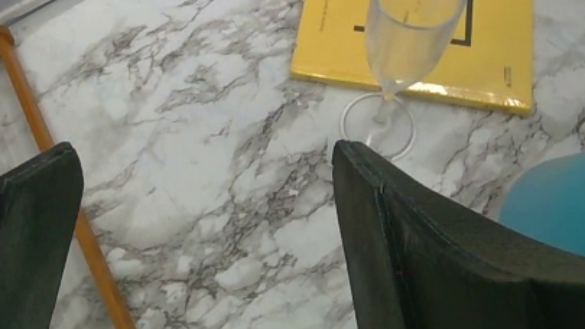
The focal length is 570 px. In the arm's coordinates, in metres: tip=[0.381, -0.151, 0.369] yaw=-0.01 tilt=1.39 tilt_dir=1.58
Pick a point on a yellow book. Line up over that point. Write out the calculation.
Yellow book: at (483, 69)
Where the gripper would land: (269, 321)
Error right in the picture ≈ 0.204 m
Error up in the picture ≈ 0.206 m
Picture right, in the arm's axes = (cos(yaw), sin(yaw)) = (cos(-0.01), sin(-0.01)) = (1.000, -0.010)
Picture up, in the arm's axes = (-sin(yaw), cos(yaw)) = (0.010, 1.000)
Move = error right × picture right + error up × picture up = 0.204 × (1.000, -0.010) + 0.206 × (0.010, 1.000) = (0.206, 0.204) m
New position = tip + move = (0.381, -0.151) + (0.206, 0.204) = (0.587, 0.053) m
Distance to move = √(0.206² + 0.204²) = 0.290 m
Lined up to begin with (within 0.02 m)? 0.290 ≥ 0.02, so no
